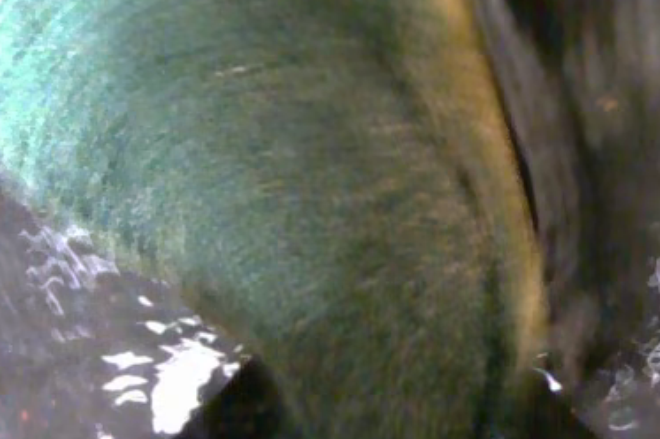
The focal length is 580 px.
what sideways move puts the gripper in line with the green sponge at column 191, row 43? Report lengths in centimeters. Digits only. Count right as positive.
Answer: -2.7
up/down in my cam frame to face the green sponge at column 191, row 43
Answer: up
How far in front of the end effector tip, along its axis, is the green sponge at column 191, row 43? Report lengths in centimeters. Digits only.
Answer: 0.7
